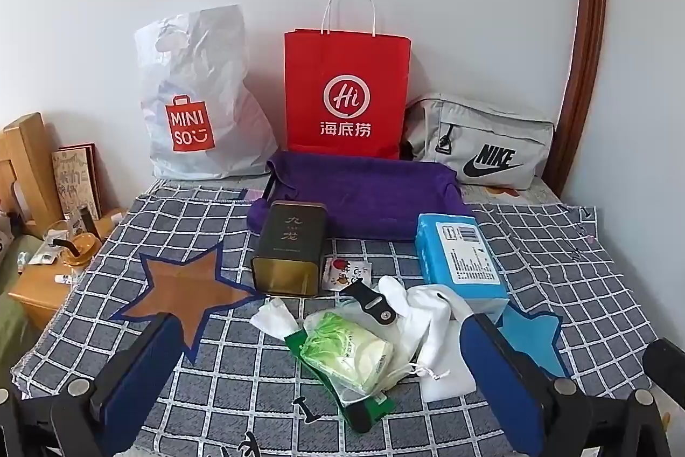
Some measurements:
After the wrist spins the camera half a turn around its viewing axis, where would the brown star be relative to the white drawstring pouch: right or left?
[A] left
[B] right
B
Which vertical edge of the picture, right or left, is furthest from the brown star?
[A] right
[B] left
A
